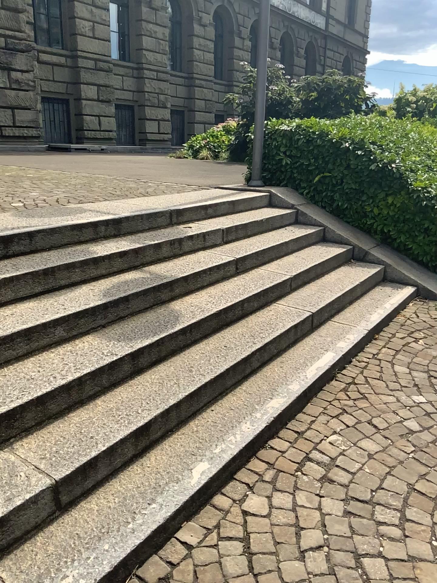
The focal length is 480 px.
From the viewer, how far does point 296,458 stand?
7.33ft

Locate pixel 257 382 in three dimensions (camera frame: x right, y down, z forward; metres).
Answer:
(0.22, 0.54, 2.68)

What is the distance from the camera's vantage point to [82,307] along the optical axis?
252cm

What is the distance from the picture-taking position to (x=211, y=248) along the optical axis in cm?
374

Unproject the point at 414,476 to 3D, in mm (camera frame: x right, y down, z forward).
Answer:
(886, 859, 2180)

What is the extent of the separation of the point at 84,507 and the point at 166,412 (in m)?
0.51

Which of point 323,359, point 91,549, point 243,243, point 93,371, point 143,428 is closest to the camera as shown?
point 91,549

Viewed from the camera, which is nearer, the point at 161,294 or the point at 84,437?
the point at 84,437

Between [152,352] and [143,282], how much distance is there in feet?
1.98

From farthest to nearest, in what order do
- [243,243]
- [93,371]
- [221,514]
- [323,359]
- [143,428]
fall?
[243,243]
[323,359]
[93,371]
[143,428]
[221,514]

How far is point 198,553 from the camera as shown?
5.63 feet

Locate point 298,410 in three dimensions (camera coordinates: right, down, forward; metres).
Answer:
(0.43, 0.66, 2.58)

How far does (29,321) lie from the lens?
7.56 ft

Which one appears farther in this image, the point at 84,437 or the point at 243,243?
the point at 243,243

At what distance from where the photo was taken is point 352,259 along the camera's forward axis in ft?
14.8

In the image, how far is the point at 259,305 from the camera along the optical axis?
332 centimetres

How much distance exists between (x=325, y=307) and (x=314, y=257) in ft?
2.61

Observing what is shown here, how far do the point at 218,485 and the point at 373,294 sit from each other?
2.61 meters

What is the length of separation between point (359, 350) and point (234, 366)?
3.78 ft

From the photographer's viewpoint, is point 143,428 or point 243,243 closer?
point 143,428

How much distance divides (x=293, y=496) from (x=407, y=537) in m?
0.45

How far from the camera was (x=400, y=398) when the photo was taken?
2801mm

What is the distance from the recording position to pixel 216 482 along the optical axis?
1.96 m
